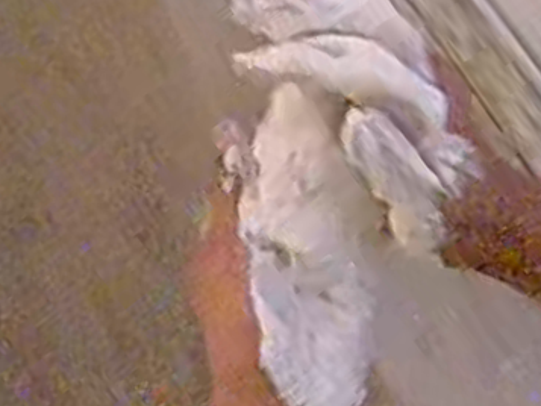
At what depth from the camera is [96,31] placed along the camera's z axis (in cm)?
210.0

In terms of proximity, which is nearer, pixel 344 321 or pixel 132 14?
pixel 344 321

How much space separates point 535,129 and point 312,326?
421 mm

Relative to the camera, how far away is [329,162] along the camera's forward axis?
1.400 ft

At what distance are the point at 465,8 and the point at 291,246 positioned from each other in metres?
0.443

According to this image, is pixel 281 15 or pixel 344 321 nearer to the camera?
pixel 281 15

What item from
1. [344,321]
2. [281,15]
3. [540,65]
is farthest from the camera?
[540,65]

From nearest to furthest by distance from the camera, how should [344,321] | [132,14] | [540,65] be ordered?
1. [344,321]
2. [540,65]
3. [132,14]

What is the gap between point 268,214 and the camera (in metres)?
0.416

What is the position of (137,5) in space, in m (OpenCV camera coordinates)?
(-0.273, -0.405, 2.061)

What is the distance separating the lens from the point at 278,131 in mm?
423

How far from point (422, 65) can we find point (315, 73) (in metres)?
0.045

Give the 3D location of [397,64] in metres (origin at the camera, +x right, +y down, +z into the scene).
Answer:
(0.051, -0.056, 0.404)

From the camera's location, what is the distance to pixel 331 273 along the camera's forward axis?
0.434 meters

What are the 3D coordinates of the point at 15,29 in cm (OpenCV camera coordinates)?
(-53.2, -36.2, 210.7)

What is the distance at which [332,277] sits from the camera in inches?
17.15

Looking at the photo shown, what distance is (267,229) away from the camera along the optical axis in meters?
0.415

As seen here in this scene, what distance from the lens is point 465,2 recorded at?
2.612 ft

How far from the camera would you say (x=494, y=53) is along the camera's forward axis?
796 mm

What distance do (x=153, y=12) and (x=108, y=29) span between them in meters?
0.112

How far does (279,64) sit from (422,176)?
0.072 metres
